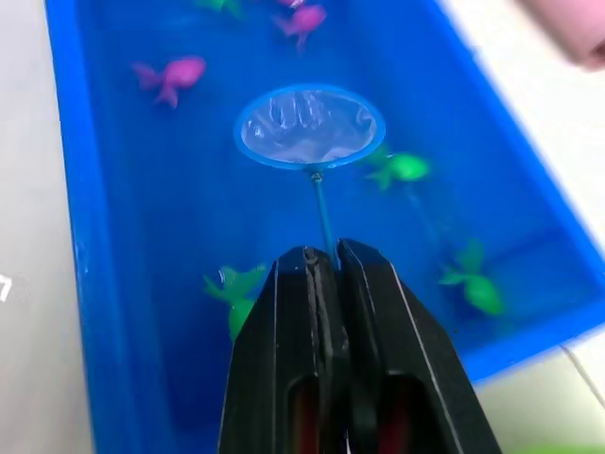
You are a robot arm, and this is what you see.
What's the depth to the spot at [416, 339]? ~6.1 centimeters
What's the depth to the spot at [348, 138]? ~18.4 centimeters
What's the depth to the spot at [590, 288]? ~14.3 centimeters
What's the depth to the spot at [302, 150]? ~18.3 centimeters
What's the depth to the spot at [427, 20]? ~19.5 centimeters
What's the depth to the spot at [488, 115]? ~17.4 centimeters
